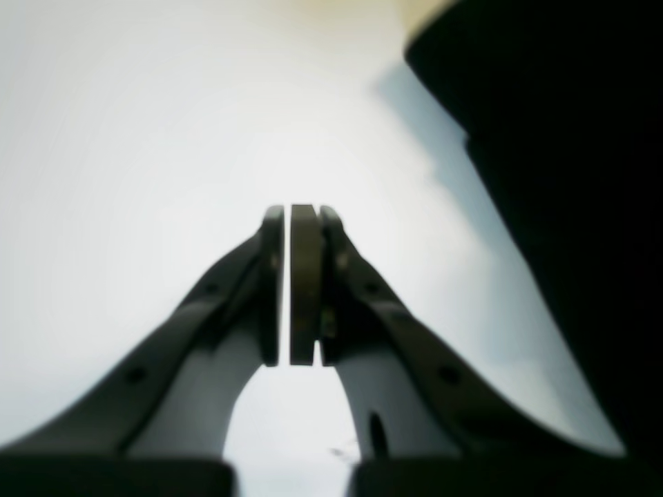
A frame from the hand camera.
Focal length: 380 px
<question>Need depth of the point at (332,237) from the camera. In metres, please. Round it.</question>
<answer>About 0.10 metres from the camera.</answer>
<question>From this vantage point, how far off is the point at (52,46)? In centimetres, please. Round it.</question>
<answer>Approximately 23 centimetres.</answer>
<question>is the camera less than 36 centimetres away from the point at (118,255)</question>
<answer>Yep</answer>
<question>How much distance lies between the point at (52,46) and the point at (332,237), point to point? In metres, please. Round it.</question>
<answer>0.26 metres</answer>
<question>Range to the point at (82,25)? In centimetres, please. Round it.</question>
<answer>Depth: 22 centimetres.</answer>
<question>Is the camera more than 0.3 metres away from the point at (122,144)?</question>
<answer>Nope</answer>
